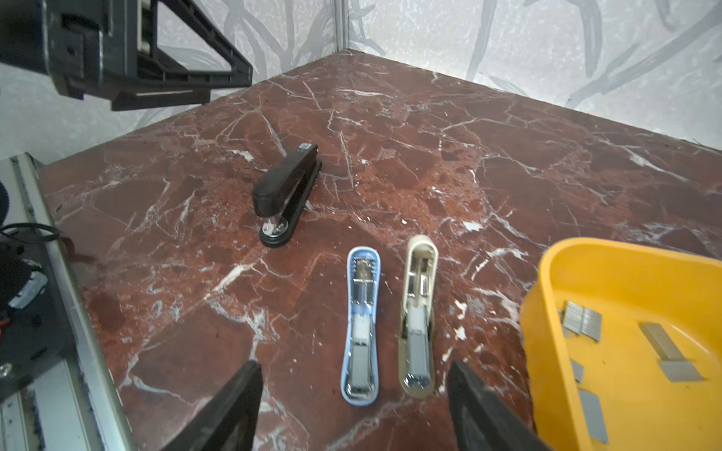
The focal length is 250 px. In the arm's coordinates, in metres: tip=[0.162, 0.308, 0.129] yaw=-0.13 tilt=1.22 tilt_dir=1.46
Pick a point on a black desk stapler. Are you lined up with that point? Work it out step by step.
Black desk stapler: pixel (282, 190)
Going straight down, the gripper lands at: (359, 425)
Gap right in the image ≈ -0.073 m
Gap up in the image ≈ 0.178 m
Image right, in the arm's axes = (cos(yaw), sin(yaw)) = (cos(-0.13), sin(-0.13)) = (0.992, -0.130)
Image up, in the arm's axes = (-sin(yaw), cos(yaw)) = (0.130, 0.992)
Move = gap right × image right + gap up × image up = -0.073 × (0.992, -0.130) + 0.178 × (0.130, 0.992) = (-0.049, 0.186) m
Goal = tip + move = (0.162, 0.308) + (-0.049, 0.186) = (0.113, 0.494) m
Length of the move = √((-0.049)² + 0.186²) = 0.192 m
Lined up (within 0.02 m)? 0.192 ≥ 0.02, so no
